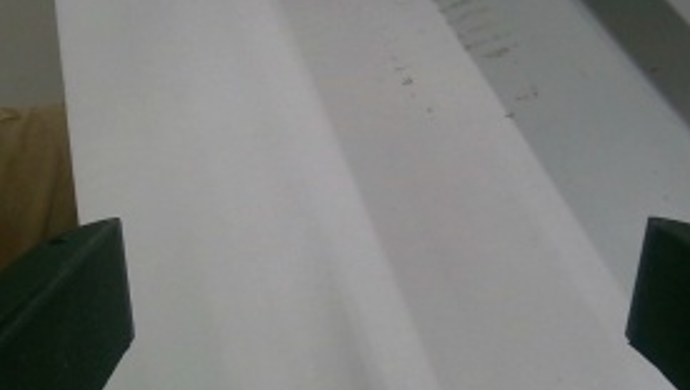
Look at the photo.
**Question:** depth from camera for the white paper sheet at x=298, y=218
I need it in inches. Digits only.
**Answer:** 12.5

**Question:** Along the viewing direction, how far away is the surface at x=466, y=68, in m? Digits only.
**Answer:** 0.377

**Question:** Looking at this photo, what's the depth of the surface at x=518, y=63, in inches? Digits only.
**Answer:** 14.9

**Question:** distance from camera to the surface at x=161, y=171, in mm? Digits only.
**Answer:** 337

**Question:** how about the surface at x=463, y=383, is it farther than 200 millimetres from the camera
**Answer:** Yes

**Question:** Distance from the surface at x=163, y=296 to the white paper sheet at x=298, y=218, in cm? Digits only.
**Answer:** 8.7

